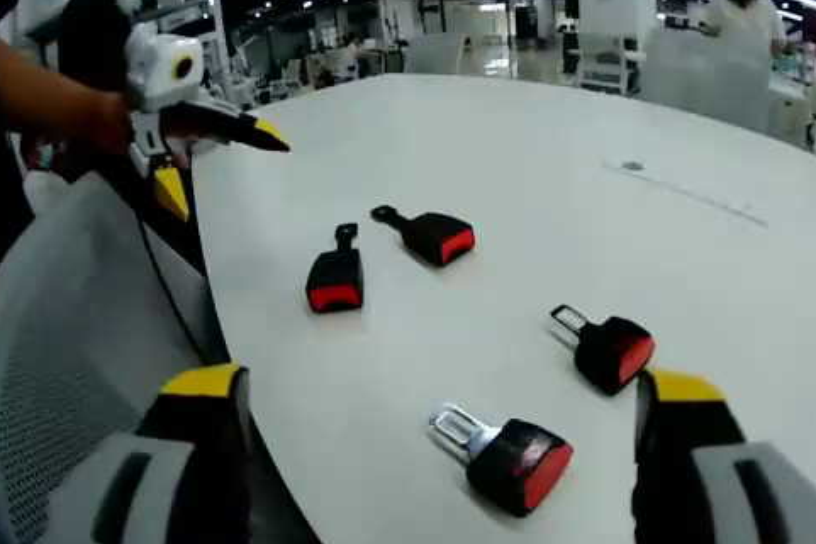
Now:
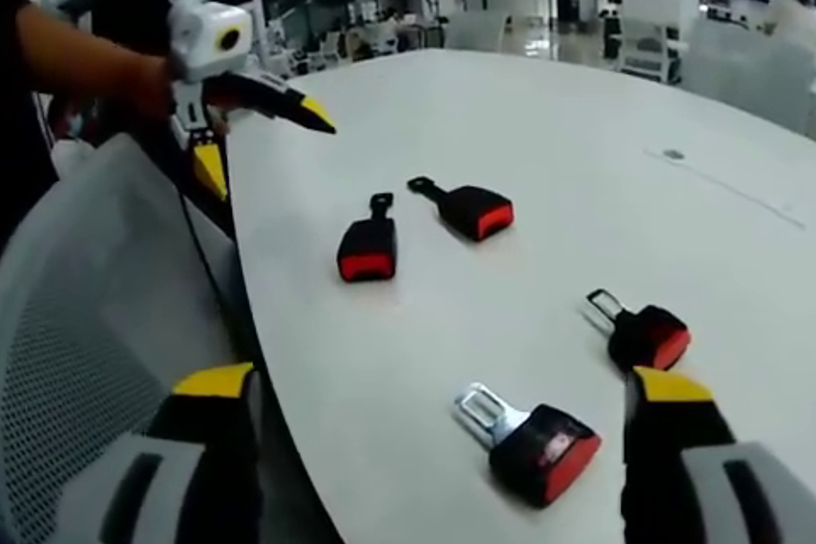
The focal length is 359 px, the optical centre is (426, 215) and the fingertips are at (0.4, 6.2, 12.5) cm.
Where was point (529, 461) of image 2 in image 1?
[505, 473]
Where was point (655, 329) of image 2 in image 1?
[619, 339]
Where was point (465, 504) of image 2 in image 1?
[446, 516]
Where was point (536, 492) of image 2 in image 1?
[516, 502]
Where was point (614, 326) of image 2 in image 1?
[579, 339]
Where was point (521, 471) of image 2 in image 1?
[498, 483]
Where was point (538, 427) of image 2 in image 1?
[511, 441]
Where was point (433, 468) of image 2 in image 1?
[413, 485]
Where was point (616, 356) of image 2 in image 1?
[583, 368]
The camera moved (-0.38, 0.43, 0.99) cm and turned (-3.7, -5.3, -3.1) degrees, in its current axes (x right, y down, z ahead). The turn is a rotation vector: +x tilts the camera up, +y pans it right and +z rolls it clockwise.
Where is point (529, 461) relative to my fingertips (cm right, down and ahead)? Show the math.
In image 1: (505, 473)
Lens distortion: too large to triangulate
Depth: about 14.4 cm
Right of the camera: about 5.1 cm
Down from the camera: about 12.3 cm
Offset = (right, down, depth) - fingertips = (5.1, 12.3, 14.4) - (0.4, 6.2, 12.5) = (4.7, 6.1, 1.9) cm
Between the fingers? no
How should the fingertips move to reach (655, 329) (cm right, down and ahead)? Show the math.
In image 1: (619, 339)
Lens distortion: too large to triangulate
Depth: about 19.3 cm
Right of the camera: about 15.1 cm
Down from the camera: about 7.5 cm
Offset = (right, down, depth) - fingertips = (15.1, 7.5, 19.3) - (0.4, 6.2, 12.5) = (14.7, 1.3, 6.8) cm
Between the fingers? no
